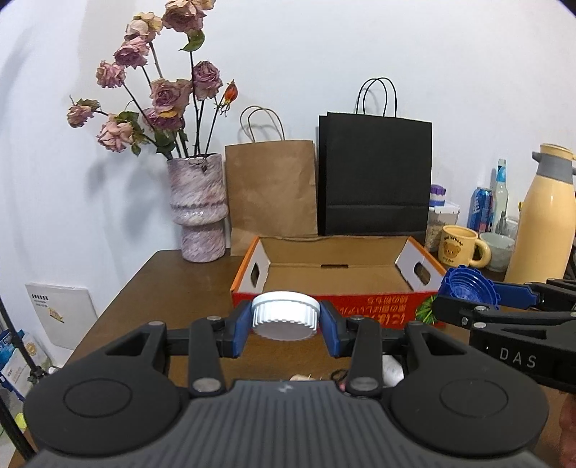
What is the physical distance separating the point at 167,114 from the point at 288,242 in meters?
0.349

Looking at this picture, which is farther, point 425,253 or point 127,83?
point 127,83

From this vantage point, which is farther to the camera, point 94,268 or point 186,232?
point 94,268

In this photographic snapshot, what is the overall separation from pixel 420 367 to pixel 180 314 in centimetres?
41.8

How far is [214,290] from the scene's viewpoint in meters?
0.488

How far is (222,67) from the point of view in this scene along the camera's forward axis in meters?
0.553

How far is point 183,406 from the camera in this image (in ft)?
0.168

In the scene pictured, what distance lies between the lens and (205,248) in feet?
1.953

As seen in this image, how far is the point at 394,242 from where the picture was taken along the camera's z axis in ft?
1.798

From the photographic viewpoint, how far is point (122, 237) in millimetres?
692

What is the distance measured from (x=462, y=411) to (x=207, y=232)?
59.2cm

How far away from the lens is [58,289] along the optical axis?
73.4 centimetres

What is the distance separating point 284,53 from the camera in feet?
1.793

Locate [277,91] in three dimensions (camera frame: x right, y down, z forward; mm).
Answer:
(-24, -361, 584)

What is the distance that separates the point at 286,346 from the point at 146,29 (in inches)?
23.75

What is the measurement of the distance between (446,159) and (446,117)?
12.5 centimetres

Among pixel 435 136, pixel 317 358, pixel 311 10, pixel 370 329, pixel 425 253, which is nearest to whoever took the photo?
pixel 370 329

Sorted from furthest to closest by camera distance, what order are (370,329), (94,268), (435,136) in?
(94,268) > (435,136) > (370,329)

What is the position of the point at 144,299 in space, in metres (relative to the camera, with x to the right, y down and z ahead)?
(-0.268, 0.111, 0.448)

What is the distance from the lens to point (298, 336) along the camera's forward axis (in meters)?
0.144

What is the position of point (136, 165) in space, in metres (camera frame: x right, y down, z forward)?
(-0.408, -0.204, 0.627)

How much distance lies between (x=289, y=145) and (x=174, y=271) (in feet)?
1.248

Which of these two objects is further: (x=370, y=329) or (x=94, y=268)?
(x=94, y=268)
